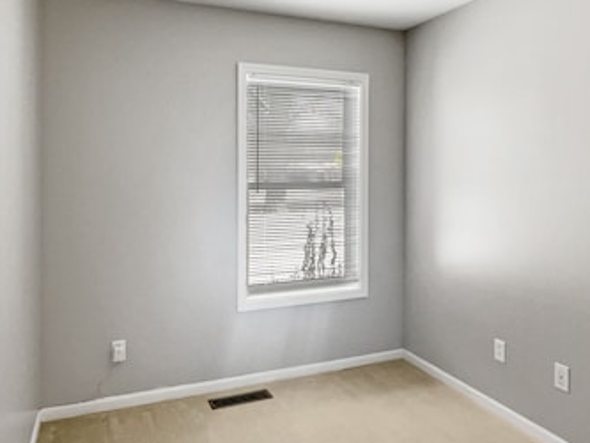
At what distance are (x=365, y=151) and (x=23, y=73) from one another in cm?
221

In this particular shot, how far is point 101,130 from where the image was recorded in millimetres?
3002

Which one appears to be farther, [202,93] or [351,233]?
[351,233]

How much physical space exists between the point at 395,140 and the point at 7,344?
109 inches

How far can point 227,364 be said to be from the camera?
338 cm

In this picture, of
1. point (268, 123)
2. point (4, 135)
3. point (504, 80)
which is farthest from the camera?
point (268, 123)

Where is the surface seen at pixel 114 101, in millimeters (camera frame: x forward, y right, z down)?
(3011, -1053, -702)

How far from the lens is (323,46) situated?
3.51 metres

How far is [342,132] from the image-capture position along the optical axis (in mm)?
3709

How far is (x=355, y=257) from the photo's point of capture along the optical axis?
12.4 feet

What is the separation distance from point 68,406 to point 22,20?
6.81 feet

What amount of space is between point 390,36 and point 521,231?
5.74 ft

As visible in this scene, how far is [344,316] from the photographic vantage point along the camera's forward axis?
3710mm

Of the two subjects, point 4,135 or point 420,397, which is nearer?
point 4,135

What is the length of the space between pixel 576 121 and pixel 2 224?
8.30ft

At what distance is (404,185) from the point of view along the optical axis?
383cm

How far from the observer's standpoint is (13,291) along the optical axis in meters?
2.05

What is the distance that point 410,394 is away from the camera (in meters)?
3.29

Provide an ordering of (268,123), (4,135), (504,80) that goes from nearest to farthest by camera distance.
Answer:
(4,135), (504,80), (268,123)

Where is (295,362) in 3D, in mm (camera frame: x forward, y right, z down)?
(3572, 1, 951)

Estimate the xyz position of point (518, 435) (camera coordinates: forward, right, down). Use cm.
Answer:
(279, 119, 113)

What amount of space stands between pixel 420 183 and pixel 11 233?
102 inches
